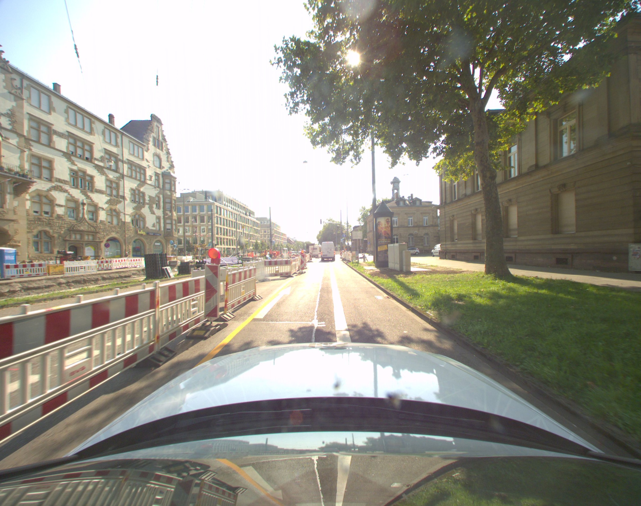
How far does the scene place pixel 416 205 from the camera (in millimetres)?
52021

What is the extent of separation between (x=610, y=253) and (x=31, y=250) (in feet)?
138

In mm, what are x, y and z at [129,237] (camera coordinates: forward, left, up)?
(34315, 27989, 2070)

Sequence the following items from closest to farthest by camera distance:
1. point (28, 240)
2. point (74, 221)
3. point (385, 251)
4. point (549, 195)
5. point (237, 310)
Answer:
point (237, 310)
point (549, 195)
point (385, 251)
point (28, 240)
point (74, 221)

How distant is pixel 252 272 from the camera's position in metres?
7.27

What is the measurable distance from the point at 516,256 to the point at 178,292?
18367 millimetres

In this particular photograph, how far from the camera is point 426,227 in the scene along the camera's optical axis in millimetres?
52276

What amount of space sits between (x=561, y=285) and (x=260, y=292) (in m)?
9.34

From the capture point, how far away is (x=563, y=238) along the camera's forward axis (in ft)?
40.0

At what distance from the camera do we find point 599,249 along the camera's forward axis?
10.5 m

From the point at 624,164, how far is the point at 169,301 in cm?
1620

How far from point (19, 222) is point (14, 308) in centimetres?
2516

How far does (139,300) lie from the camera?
9.98 feet

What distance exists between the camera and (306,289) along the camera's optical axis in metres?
9.48

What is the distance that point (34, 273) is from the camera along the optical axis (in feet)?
61.9

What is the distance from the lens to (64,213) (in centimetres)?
2593

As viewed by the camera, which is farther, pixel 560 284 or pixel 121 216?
pixel 121 216

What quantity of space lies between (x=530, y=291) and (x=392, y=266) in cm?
961

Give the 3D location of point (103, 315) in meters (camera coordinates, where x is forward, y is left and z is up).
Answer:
(2.55, 2.36, -0.67)

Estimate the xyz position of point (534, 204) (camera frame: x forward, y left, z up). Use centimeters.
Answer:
(1381, -1208, 268)

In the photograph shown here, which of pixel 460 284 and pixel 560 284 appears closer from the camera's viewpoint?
pixel 560 284

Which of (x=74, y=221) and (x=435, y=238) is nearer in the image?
(x=74, y=221)

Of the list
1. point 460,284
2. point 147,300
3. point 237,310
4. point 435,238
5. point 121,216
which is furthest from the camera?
point 435,238
